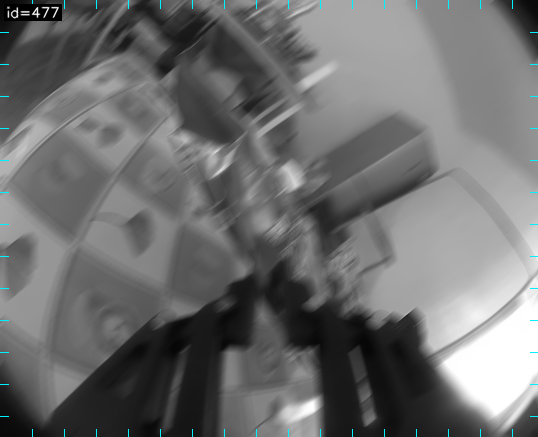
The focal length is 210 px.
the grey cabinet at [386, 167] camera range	6ft
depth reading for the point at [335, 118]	7ft
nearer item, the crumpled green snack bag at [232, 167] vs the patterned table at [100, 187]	the crumpled green snack bag
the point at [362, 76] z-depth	5ft
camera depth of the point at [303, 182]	6ft
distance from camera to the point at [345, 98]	3ft
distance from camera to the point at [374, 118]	6ft
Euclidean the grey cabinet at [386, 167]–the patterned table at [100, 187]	7ft
